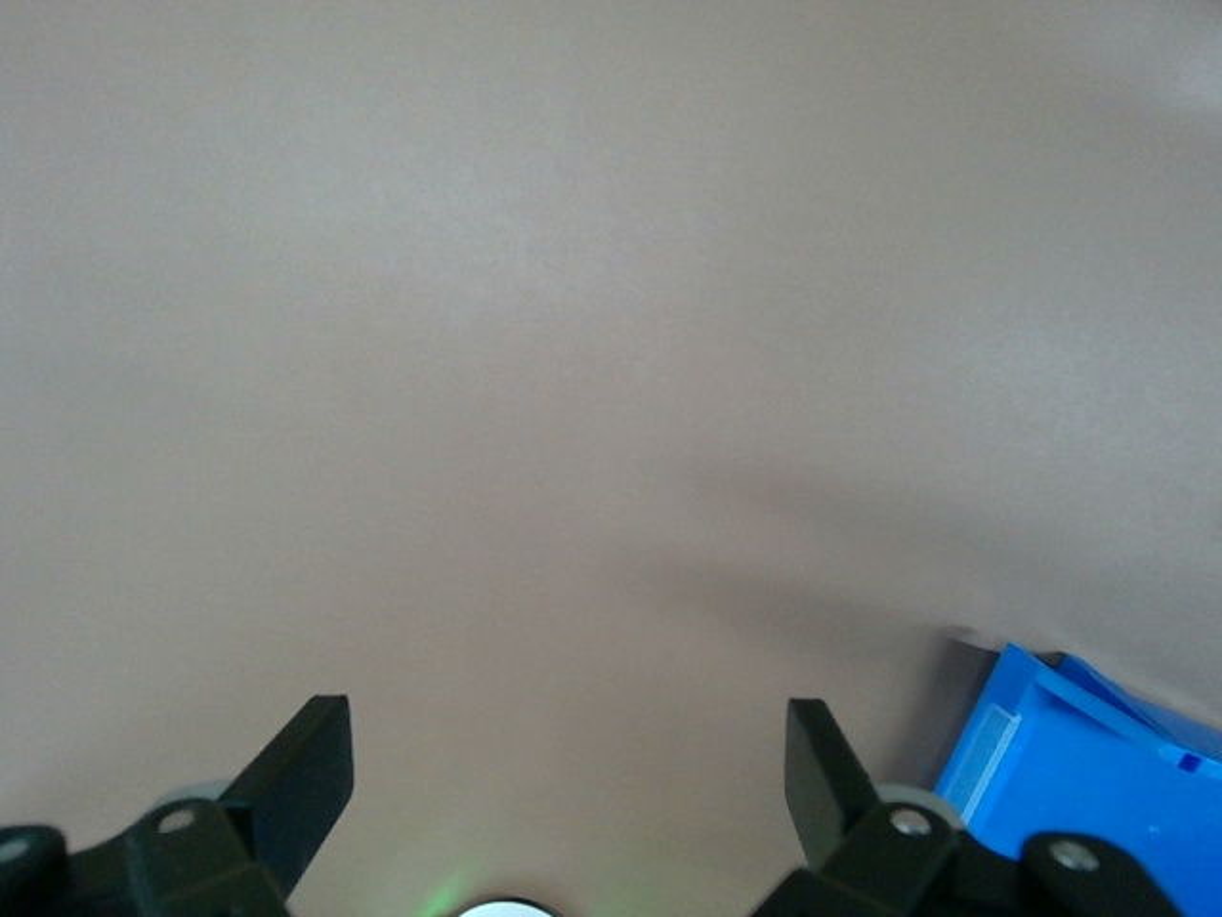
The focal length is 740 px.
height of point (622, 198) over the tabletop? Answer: It's 0.0 cm up.
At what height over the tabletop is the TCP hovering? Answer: The tips are 47.1 cm up.
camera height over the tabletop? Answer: It's 62.2 cm up.
